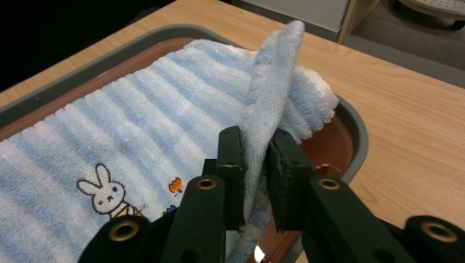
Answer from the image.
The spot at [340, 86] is 0.0 centimetres above the table.
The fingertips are 10.4 centimetres off the table.
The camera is 19.8 centimetres above the table.
